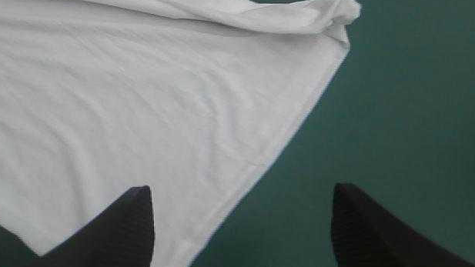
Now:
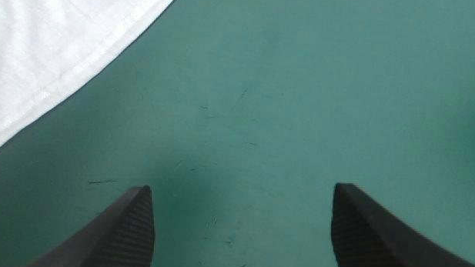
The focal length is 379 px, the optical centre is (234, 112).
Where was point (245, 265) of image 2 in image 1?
[272, 266]
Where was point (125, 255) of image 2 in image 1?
on the gripper
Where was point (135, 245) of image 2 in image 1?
on the gripper
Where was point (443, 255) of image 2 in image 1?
on the gripper
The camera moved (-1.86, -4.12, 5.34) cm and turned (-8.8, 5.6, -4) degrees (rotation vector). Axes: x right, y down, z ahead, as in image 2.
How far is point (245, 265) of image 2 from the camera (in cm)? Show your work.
Same point in image 1: (272, 266)
Lens distortion: small
Corrected for the turn = (272, 266) rotated by (8.8, -5.6, 4) degrees = (226, 202)
Parallax in y = 202 - 265 = -63 px
Pixels from centre = 202 - 112 = 90 px
Depth = (focal length × move down - pixels from centre × move ahead) / parallax = (379 × (-4.12) - 90 × 5.34) / (-63) = (-1561.48 - 480.6) / (-63) = -2042.08 / (-63) = 32.4 cm
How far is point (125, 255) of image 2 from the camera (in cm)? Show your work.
Same point in image 1: it moves with the camera, so can't triangulate
Depth by eye ≈ 9.6 cm
